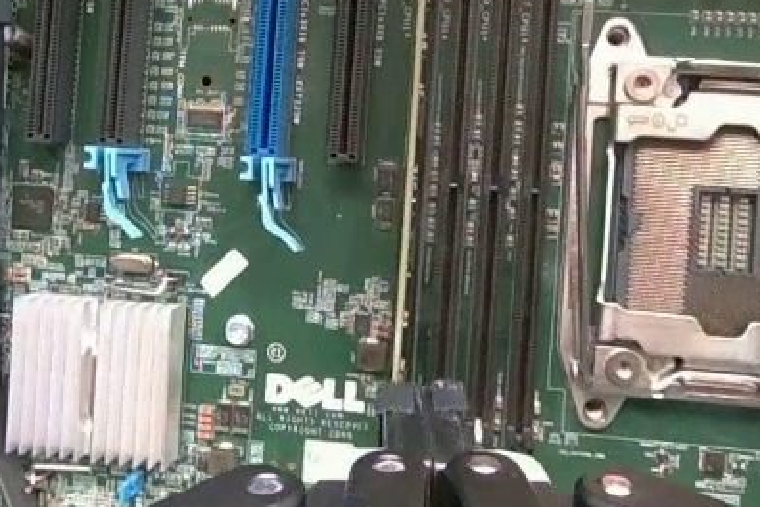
Input: Quick check: width of the heatsink at (96, 365)?
Output: 0.045 m
Input: Work out how far the CPU socket at (728, 193) is from the camera's viewpoint.
Output: 0.185 m
